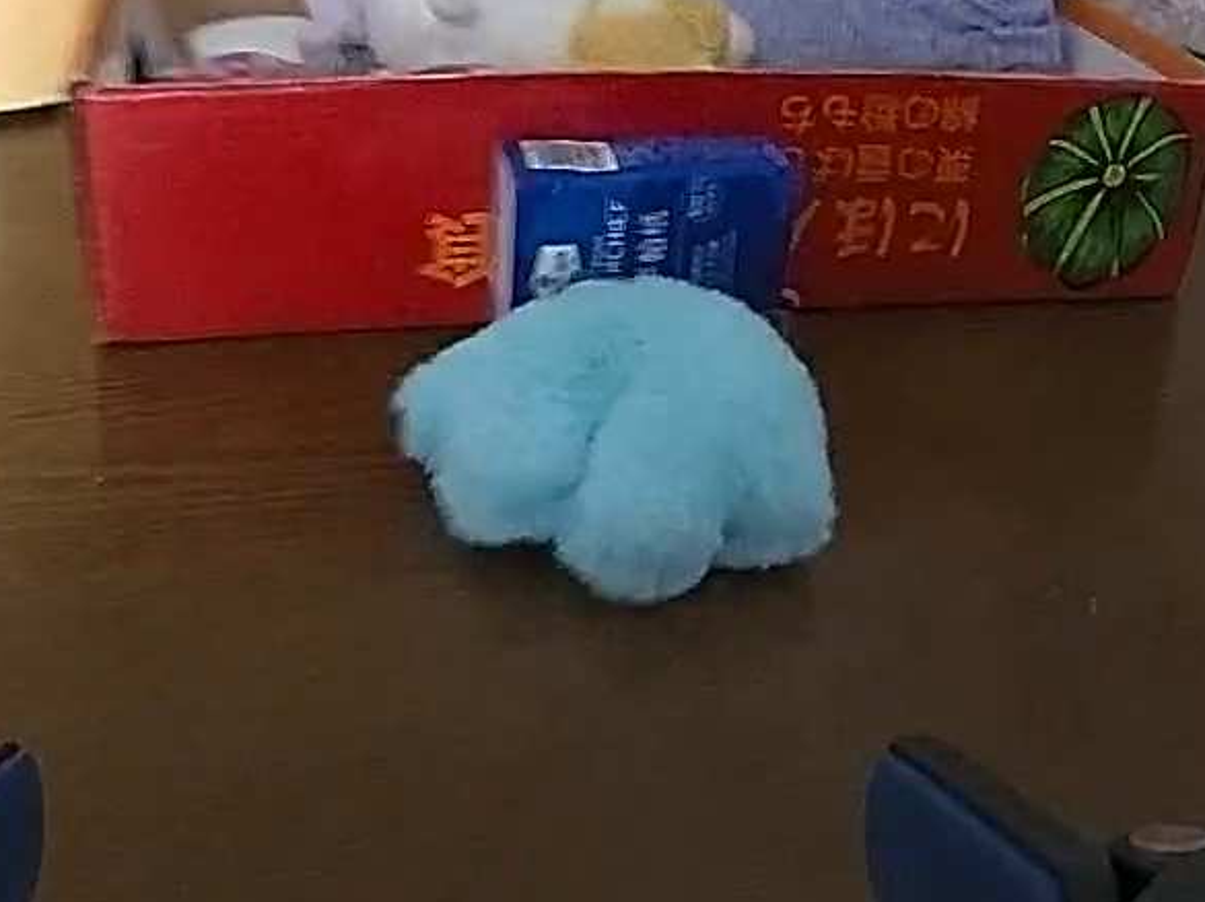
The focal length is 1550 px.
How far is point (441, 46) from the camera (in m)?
0.445
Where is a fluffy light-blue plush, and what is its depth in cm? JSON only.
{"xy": [627, 458], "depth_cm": 29.3}
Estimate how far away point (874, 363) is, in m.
0.389
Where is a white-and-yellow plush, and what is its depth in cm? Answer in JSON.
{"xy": [534, 9], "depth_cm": 44.7}
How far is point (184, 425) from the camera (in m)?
0.354
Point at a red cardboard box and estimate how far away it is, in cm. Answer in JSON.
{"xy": [884, 221], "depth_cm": 40.2}
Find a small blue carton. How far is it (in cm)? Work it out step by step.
Position in the image: (647, 225)
Edges: (499, 224), (798, 224)
Apparent size = 798 - 499 = 299 px
Real size: about 7.4 cm
Distance = focal length * real size / apparent size = 1550 * 7.4 / 299 = 38.4 cm
